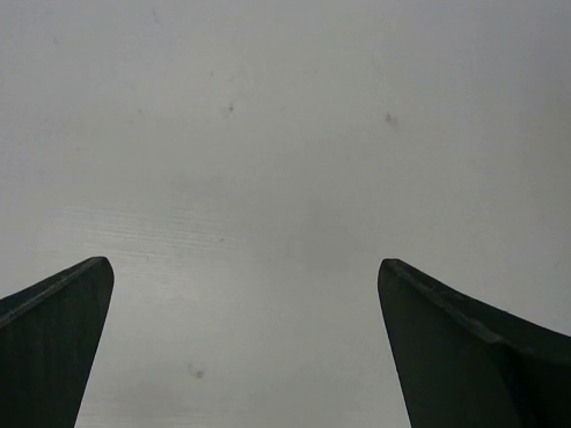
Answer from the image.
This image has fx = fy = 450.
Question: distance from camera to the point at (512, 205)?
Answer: 56.4 cm.

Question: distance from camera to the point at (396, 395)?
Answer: 46.8 cm.

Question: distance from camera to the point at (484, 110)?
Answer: 58.5 cm.

